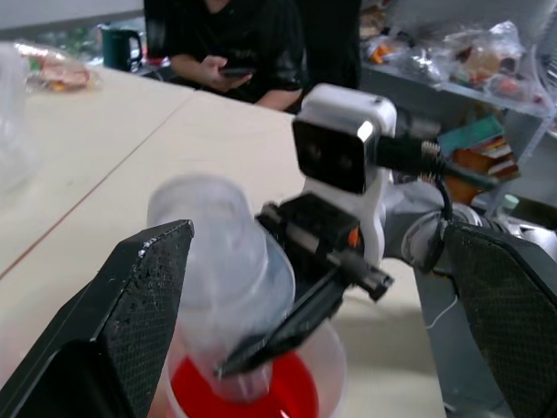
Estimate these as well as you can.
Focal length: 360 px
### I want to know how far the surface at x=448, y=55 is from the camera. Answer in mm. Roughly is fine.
Its depth is about 1391 mm.

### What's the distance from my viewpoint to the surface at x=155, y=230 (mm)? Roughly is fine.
The surface at x=155, y=230 sits about 89 mm away.

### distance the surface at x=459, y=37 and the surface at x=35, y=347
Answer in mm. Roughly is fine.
About 1663 mm.

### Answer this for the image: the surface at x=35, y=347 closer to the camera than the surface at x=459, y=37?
Yes

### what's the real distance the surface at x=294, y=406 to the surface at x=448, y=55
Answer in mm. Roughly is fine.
~1524 mm

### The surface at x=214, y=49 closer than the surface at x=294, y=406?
No

